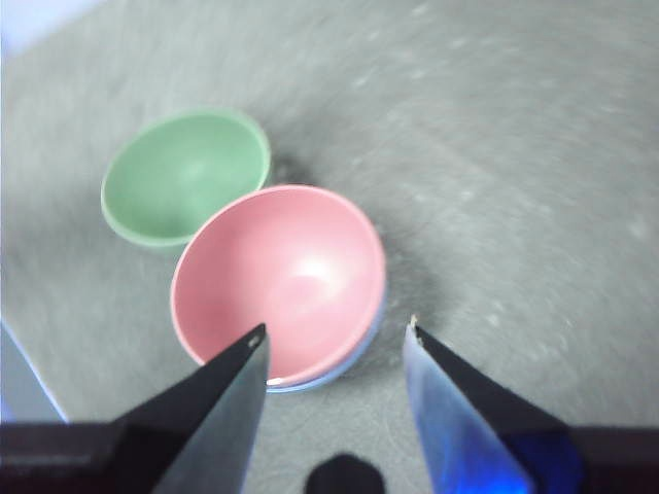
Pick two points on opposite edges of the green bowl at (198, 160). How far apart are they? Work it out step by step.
Physical size ≈ 15.0 cm
Edges: (113, 229), (252, 120)
Size in pixels = √((252 − 113)² + (229 − 120)²) = 177 px
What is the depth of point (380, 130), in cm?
48.8
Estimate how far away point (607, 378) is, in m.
0.34
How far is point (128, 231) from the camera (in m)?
0.39
